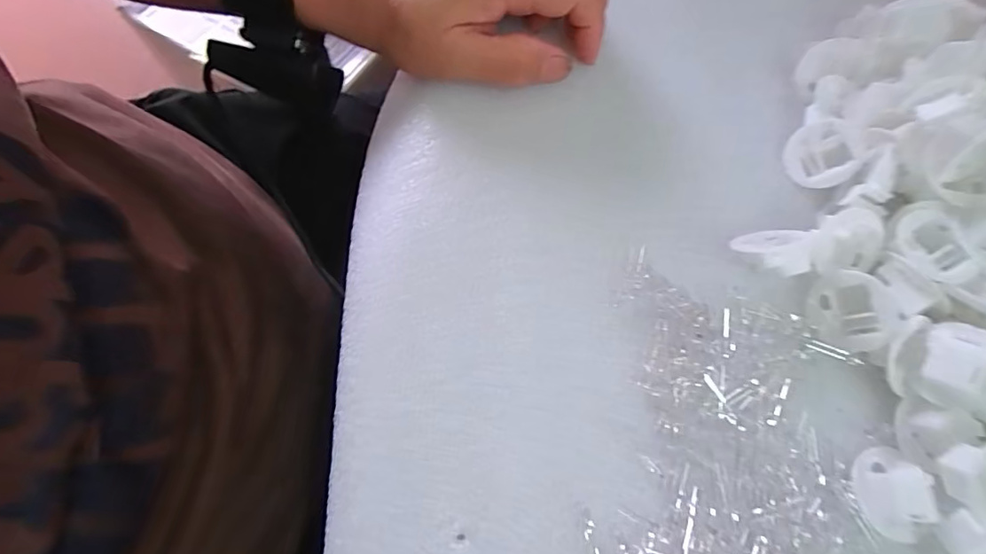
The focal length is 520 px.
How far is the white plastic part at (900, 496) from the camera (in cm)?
19.2
